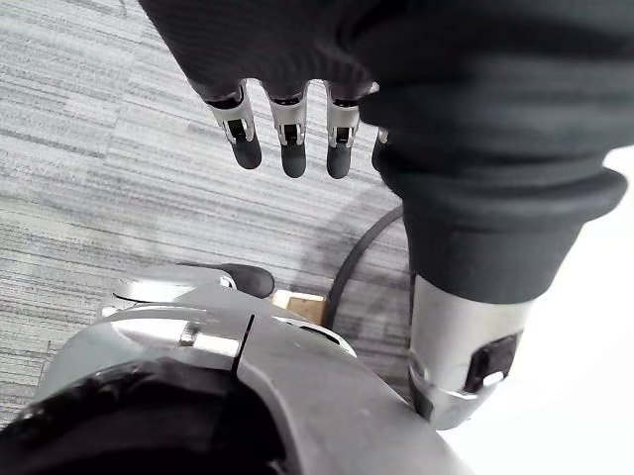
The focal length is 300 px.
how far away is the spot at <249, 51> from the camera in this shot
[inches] ~3.8 in
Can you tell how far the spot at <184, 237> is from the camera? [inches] ~22.8 in
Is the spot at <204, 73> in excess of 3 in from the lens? yes
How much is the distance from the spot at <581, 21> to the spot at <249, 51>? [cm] ~8.6 cm
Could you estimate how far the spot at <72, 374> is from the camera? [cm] ~14.4 cm
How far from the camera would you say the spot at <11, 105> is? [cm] ~54.1 cm
